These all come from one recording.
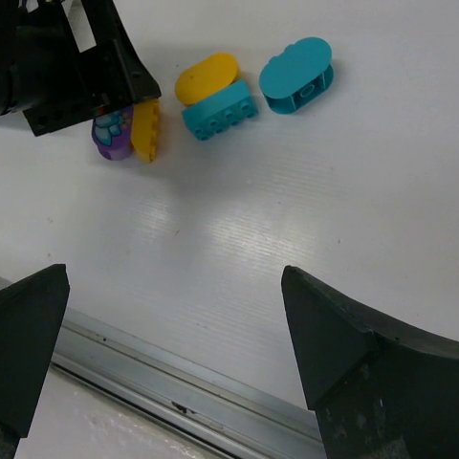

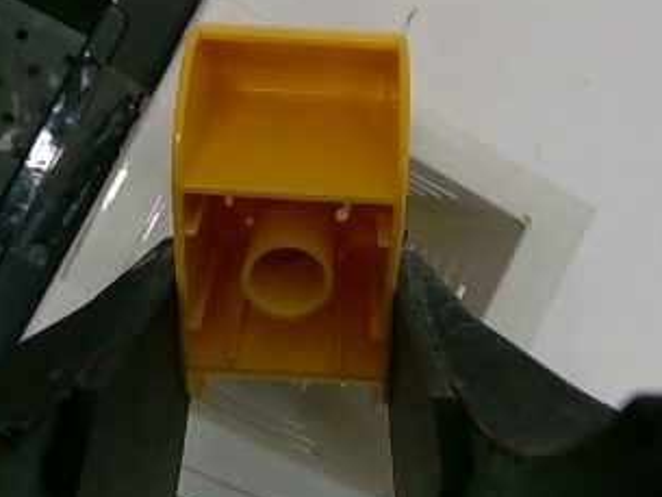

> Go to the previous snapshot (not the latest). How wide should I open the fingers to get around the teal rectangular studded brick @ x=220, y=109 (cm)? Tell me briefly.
In reality, the teal rectangular studded brick @ x=220, y=109 is 3.3cm wide.
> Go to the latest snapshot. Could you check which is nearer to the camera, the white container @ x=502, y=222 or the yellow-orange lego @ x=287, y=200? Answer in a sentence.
In the depth comparison of the white container @ x=502, y=222 and the yellow-orange lego @ x=287, y=200, the closer one is the yellow-orange lego.
